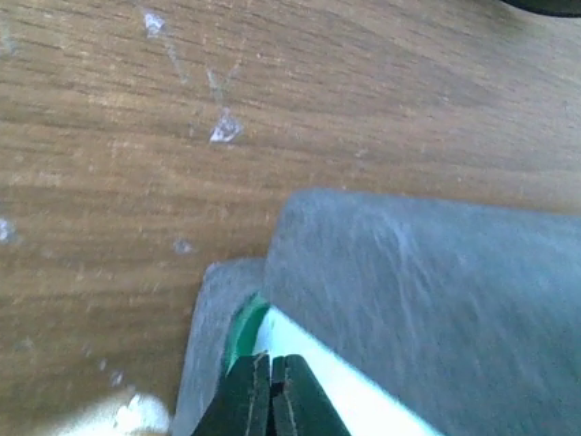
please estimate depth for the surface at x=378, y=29 4.3 in
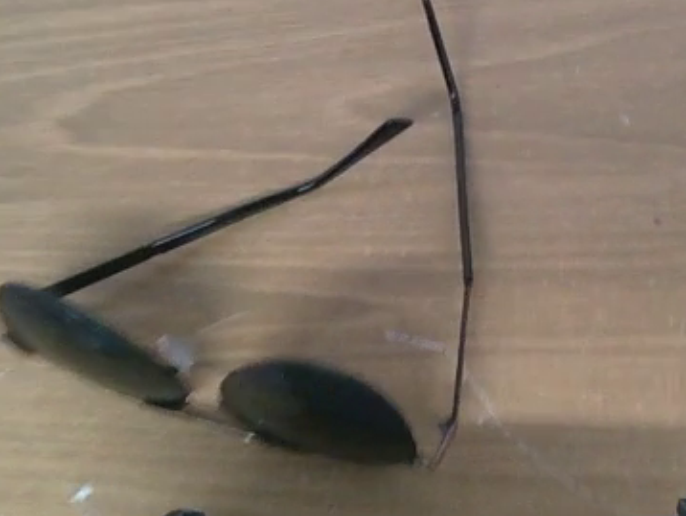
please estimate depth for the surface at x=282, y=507 9.1 in
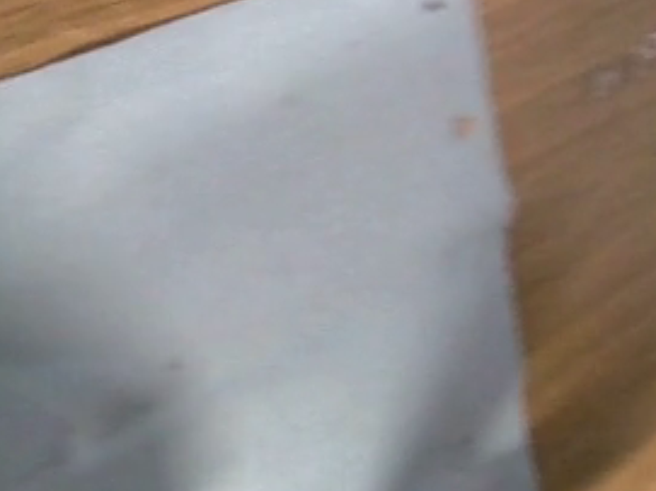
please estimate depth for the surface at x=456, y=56 4.8 in
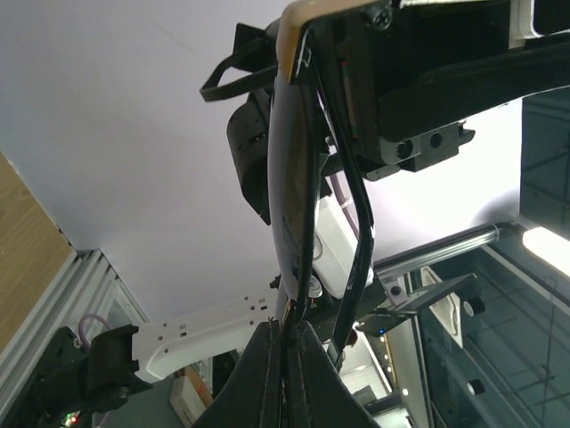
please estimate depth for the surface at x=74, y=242 27.5 in
